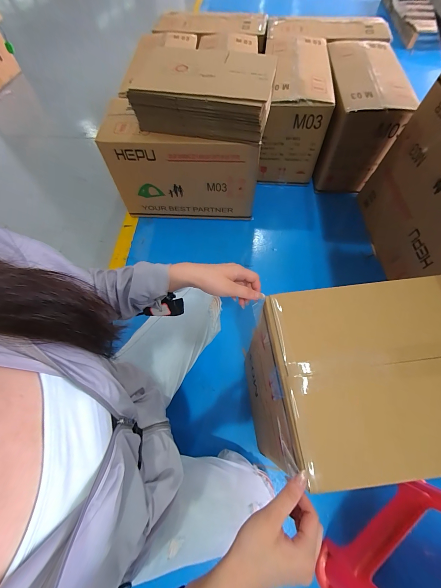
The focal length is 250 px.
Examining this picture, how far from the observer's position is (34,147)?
5.338 feet

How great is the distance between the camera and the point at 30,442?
18.4cm

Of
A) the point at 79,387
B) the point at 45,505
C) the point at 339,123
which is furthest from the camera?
the point at 339,123

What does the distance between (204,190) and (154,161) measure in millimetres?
217

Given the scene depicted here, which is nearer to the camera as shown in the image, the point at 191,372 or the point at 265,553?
the point at 265,553

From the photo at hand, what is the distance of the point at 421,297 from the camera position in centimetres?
41.7

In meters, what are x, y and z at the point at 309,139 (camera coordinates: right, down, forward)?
(0.373, -0.650, 1.052)

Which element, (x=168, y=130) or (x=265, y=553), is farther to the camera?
(x=168, y=130)

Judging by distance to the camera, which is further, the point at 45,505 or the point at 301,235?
the point at 301,235

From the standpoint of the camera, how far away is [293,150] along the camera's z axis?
109.7cm

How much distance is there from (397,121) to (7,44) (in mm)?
2351

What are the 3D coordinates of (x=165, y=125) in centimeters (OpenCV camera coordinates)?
(-18.5, -56.9, 84.4)

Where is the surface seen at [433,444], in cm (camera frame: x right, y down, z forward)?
(27.9, 19.7, 32.7)

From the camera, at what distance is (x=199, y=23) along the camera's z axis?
1.221 meters

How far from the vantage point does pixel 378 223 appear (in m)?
1.060

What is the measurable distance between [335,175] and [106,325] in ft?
3.963

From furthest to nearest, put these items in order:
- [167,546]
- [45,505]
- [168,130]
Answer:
[168,130]
[167,546]
[45,505]

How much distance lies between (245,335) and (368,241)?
697 millimetres

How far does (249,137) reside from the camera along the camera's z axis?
2.695ft

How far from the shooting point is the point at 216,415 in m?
0.807

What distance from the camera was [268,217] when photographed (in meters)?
1.176

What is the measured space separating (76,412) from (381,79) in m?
1.466

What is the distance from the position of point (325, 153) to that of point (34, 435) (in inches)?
50.44
